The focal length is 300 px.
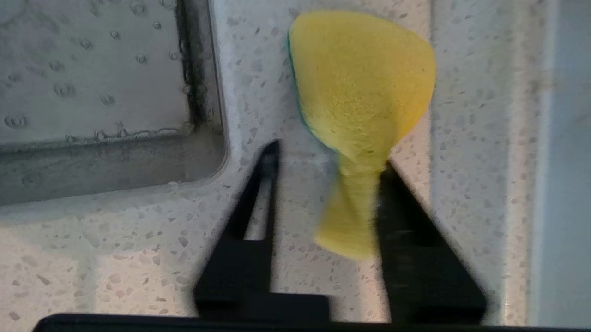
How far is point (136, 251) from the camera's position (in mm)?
118

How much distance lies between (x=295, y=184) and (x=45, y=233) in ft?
0.318

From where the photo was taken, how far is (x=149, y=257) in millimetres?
119

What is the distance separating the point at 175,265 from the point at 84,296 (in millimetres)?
34

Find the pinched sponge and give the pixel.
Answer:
(362, 88)

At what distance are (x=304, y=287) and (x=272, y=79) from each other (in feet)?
0.320

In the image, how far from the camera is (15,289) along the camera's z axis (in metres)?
0.107

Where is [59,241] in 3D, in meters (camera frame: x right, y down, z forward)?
(-0.087, 0.027, 0.109)

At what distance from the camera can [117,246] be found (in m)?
0.115

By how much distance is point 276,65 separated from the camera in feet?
0.426

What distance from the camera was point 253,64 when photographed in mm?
128

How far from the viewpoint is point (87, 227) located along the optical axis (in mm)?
112

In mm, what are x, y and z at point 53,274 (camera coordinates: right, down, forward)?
(-90, 39, 110)

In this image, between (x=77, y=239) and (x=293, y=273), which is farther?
(x=293, y=273)

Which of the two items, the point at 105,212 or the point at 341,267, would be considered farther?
the point at 341,267

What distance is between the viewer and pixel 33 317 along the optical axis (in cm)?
11.0

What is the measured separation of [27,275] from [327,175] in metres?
0.122

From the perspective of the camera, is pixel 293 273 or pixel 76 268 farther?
pixel 293 273
